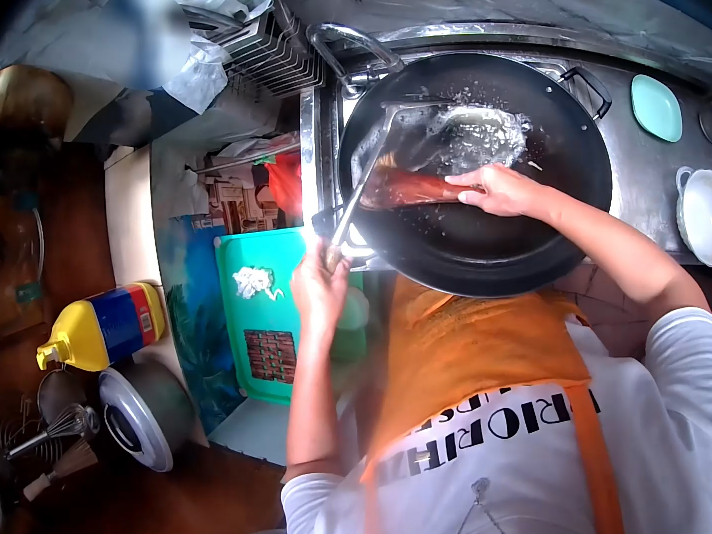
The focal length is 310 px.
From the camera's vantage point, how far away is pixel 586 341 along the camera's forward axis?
0.296 m

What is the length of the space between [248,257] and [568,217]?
71.5cm

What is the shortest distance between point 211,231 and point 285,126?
33.9cm

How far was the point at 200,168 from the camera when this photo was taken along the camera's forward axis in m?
0.724

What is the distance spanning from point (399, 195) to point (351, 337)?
0.648 meters

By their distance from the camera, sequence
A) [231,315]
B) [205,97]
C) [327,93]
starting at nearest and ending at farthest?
[205,97] → [327,93] → [231,315]

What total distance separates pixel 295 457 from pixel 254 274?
48.2 centimetres

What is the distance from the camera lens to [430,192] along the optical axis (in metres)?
0.473

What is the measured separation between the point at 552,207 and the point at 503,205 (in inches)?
2.62

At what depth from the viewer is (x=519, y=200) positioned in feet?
1.131

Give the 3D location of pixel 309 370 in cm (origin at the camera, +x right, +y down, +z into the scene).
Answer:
(-6.2, 12.9, 37.3)

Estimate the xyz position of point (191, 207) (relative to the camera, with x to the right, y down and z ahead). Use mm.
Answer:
(-419, -156, 685)

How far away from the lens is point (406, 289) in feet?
2.376

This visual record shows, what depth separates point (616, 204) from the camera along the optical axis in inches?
16.73

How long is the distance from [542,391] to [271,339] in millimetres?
708

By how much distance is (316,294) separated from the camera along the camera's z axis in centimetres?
37.9

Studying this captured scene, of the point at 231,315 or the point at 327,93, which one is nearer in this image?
the point at 327,93

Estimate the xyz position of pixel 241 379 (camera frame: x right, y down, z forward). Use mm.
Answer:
(-347, 321, 822)

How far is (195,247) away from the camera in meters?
0.708

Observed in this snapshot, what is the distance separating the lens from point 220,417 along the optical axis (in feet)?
2.390

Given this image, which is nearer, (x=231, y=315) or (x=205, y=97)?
(x=205, y=97)

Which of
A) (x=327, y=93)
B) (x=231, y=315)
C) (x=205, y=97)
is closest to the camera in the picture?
(x=205, y=97)
